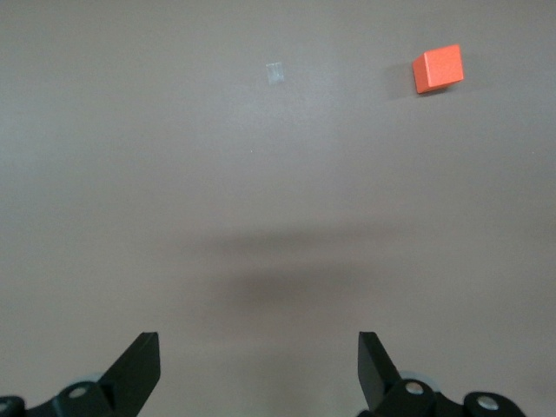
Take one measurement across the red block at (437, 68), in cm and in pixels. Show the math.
Physical size ≈ 5.3 cm
Opposite edges: (433, 50), (442, 87)
Size in the image = √((442 − 433)² + (87 − 50)²) = 38 px
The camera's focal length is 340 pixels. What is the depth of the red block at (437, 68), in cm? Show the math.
Depth = focal length × physical size ÷ size in the image = 340 × 5.3 ÷ 38 = 47.4 cm
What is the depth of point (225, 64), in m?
0.524
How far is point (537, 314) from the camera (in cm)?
57.1
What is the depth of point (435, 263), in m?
0.563
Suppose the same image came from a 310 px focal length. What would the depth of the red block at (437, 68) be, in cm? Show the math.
Depth = focal length × physical size ÷ size in the image = 310 × 5.3 ÷ 38 = 43.2 cm
